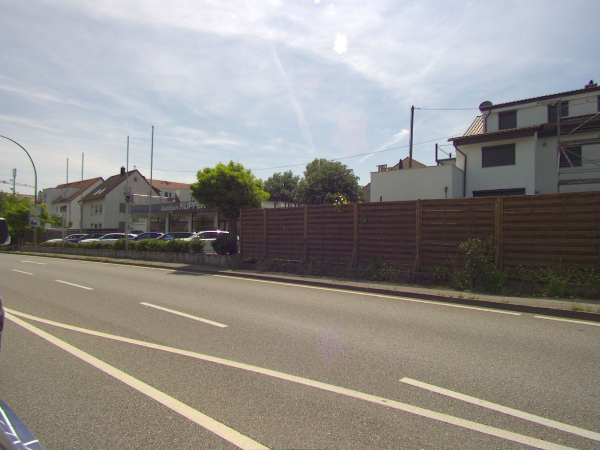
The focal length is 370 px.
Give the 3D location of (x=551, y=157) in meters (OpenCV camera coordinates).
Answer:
(14.44, -3.76, 21.59)

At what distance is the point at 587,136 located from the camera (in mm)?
20638

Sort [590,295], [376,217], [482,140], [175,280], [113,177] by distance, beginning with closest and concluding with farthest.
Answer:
1. [590,295]
2. [376,217]
3. [175,280]
4. [482,140]
5. [113,177]

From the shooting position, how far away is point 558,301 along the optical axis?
22.5 ft

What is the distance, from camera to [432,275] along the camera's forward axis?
9151 millimetres

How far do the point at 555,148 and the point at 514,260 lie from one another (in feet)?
56.4

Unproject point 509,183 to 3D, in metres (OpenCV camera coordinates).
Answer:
(11.72, -2.24, 21.04)

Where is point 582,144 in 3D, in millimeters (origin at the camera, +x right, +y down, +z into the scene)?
(14941, -4157, 19874)

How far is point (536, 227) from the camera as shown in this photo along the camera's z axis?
8.07m

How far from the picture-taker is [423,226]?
9626 mm

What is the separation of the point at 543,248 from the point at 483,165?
15543 millimetres

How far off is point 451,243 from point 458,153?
15.5m

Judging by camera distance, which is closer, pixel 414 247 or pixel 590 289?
pixel 590 289

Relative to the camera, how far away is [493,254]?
854 centimetres

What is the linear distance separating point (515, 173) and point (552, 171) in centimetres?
256

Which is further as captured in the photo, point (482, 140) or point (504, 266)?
point (482, 140)

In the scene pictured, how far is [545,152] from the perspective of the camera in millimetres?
21793

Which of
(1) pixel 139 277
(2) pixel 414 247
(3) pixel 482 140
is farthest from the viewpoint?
(3) pixel 482 140

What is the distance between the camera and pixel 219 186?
1492 centimetres

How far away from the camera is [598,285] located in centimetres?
714

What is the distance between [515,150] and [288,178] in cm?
4291

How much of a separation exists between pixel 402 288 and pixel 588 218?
3880 millimetres

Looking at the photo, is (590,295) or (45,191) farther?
(45,191)
